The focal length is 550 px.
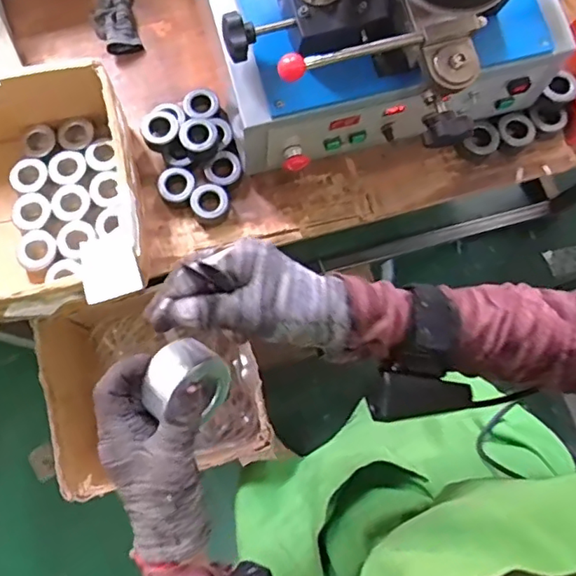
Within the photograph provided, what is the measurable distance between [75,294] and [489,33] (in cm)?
70.7

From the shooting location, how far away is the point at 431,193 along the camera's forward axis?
92.7 cm

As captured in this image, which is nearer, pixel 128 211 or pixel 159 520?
pixel 159 520

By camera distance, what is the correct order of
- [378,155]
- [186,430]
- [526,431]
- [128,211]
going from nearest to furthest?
[186,430]
[526,431]
[128,211]
[378,155]

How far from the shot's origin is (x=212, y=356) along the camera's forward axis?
428 mm

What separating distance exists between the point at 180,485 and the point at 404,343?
18.0cm

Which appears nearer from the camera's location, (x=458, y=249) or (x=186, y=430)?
(x=186, y=430)

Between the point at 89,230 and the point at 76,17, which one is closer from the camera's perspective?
the point at 89,230

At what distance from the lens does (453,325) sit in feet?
1.298

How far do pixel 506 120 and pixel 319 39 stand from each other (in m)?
0.400

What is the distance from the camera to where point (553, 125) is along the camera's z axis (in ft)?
3.068

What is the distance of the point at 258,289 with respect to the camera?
0.368 m

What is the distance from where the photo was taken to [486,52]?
0.823m

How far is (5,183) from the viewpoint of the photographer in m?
0.864

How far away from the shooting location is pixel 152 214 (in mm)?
878

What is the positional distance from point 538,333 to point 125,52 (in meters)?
0.847

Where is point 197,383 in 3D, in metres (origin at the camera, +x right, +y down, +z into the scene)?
(-0.066, 0.065, 0.392)

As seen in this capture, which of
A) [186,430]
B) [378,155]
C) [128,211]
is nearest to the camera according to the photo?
[186,430]

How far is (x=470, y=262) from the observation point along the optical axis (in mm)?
1665

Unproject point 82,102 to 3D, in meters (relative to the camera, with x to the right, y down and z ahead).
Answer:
(-0.314, -0.283, 0.781)

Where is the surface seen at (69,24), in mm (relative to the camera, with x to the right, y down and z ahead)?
(-424, -513, 975)

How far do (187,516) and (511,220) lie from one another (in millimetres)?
1434

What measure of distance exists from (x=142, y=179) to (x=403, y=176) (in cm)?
44.0
